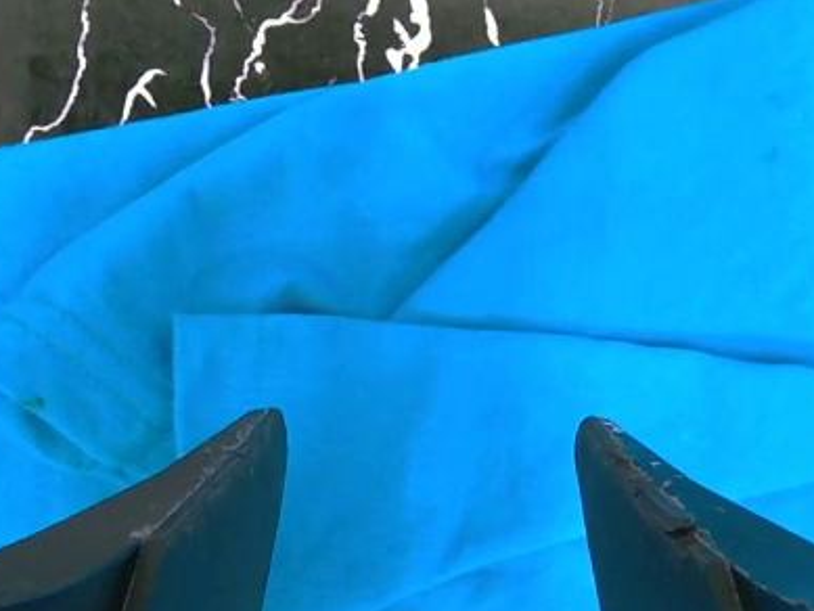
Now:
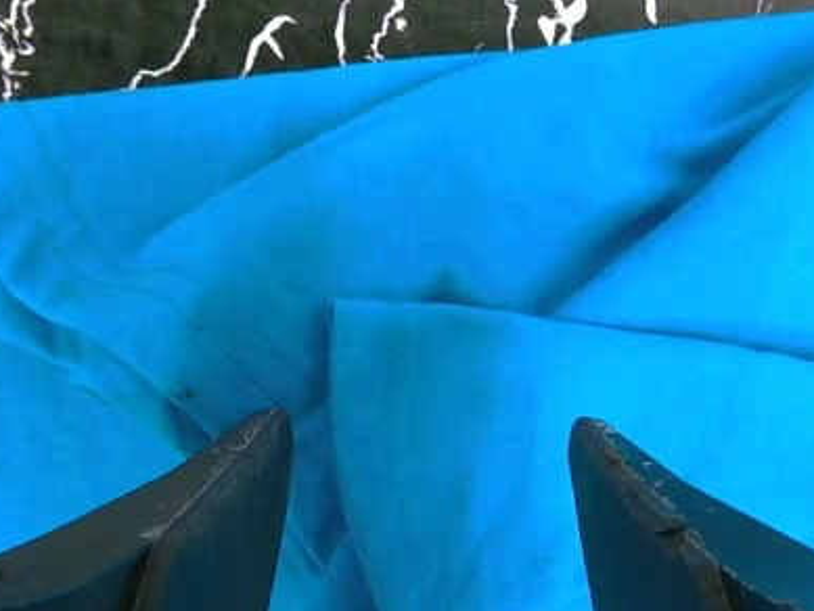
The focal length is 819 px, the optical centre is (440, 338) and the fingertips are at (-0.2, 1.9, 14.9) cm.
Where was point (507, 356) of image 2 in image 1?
[349, 357]
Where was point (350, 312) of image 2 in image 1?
[190, 326]
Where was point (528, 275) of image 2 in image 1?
[364, 282]
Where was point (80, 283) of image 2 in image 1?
out of view
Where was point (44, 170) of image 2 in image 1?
out of view
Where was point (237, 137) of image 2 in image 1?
[111, 177]
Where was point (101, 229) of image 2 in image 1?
out of view
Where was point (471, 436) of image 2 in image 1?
[321, 432]
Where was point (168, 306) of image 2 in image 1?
[26, 331]
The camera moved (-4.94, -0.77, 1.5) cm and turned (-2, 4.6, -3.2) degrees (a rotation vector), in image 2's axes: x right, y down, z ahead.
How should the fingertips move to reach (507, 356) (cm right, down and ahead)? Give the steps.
In image 1: (349, 357)
Lens distortion: small
Corrected for the turn = (349, 357) rotated by (2, -4.6, 3.2) degrees = (282, 321)
Disparity in x = 282 − 507 = -225 px
Pixels from centre = 282 − 440 = -158 px
Depth = (focal length × move right − pixels from centre × move ahead) / disparity = (819 × (-4.94) − (-158) × 1.5) / (-225) = (-4045.86 − (-237)) / (-225) = -3808.86 / (-225) = 16.9 cm
Right of the camera = (x − centre x) × depth / focal length = (507 − 440) × 16.9 / 819 = 1.4 cm
Down from the camera = (y − centre y) × depth / focal length = (356 − 338) × 16.9 / 819 = 0.4 cm
Offset = (right, down, depth) − fingertips = (1.4, 0.4, 16.9) − (-0.2, 1.9, 14.9) = (1.6, -1.5, 2.0) cm
Between the fingers? no
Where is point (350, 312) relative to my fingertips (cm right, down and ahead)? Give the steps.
In image 1: (190, 326)
Lens distortion: small
Corrected for the turn = (190, 326) rotated by (2, -4.6, 3.2) degrees = (118, 280)
Disparity in x = 118 − 350 = -232 px
Pixels from centre = 118 − 440 = -322 px
Depth = (focal length × move right − pixels from centre × move ahead) / disparity = (819 × (-4.94) − (-322) × 1.5) / (-232) = (-4045.86 − (-483)) / (-232) = -3562.86 / (-232) = 15.4 cm
Right of the camera = (x − centre x) × depth / focal length = (350 − 440) × 15.4 / 819 = -1.7 cm
Down from the camera = (y − centre y) × depth / focal length = (312 − 338) × 15.4 / 819 = -0.5 cm
Offset = (right, down, depth) − fingertips = (-1.7, -0.5, 15.4) − (-0.2, 1.9, 14.9) = (-1.5, -2.4, 0.5) cm
Between the fingers? no
